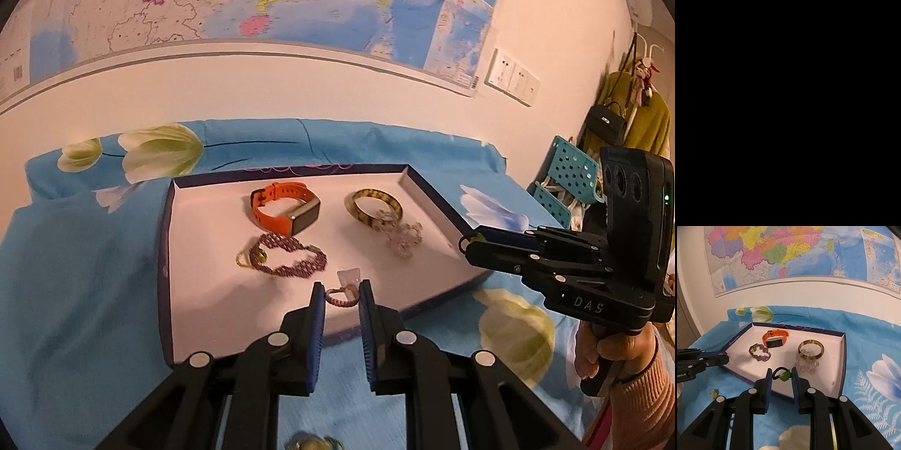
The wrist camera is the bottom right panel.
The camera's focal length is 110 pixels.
what depth is the surface at 757,273 at
I need it in inches. Number only. -> 13.8
Camera-to-green stone seen at 785,375 range (inches)? Number only. -> 4.6
Give me the range from the camera to the surface at 772,411. I need it in inches. Number only. -> 5.6
